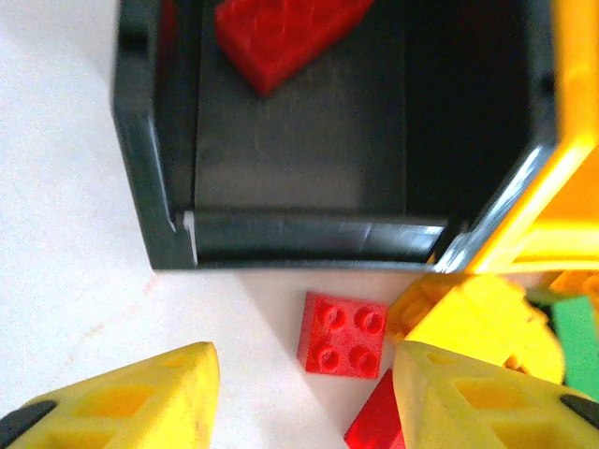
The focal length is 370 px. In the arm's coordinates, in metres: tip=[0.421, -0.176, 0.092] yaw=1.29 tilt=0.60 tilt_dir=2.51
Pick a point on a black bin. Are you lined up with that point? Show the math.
Black bin: at (168, 234)
Where the gripper would land if lowered vertically: (268, 319)
Offset right in the picture ≈ -0.037 m
Offset up in the picture ≈ 0.034 m
Picture right, in the arm's axes = (cos(yaw), sin(yaw)) = (cos(1.29), sin(1.29)) = (0.277, 0.961)
Picture up, in the arm's axes = (-sin(yaw), cos(yaw)) = (-0.961, 0.277)
Move = offset right × picture right + offset up × picture up = -0.037 × (0.277, 0.961) + 0.034 × (-0.961, 0.277) = (-0.043, -0.026) m
Goal = tip + move = (0.421, -0.176) + (-0.043, -0.026) = (0.378, -0.202) m
Length of the move = √((-0.043)² + (-0.026)²) = 0.050 m
Lined up (within 0.02 m)? 0.050 ≥ 0.02, so no
